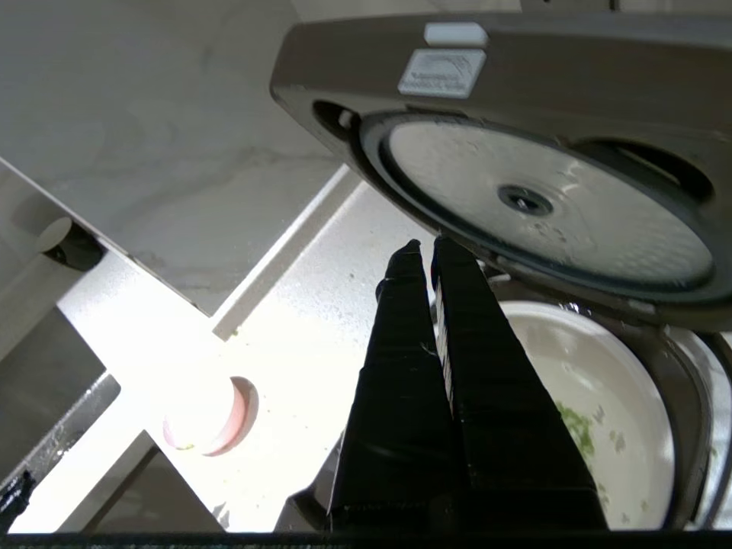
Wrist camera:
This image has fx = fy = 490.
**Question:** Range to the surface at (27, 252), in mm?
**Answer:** 1062 millimeters

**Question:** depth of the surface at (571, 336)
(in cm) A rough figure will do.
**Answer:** 39 centimeters

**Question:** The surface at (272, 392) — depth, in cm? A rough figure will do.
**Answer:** 69 centimeters

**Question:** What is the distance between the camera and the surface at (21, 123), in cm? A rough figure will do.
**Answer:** 54 centimeters

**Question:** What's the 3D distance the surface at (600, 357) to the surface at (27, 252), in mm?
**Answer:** 1135 millimeters

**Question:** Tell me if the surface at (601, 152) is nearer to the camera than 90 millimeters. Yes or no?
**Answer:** no

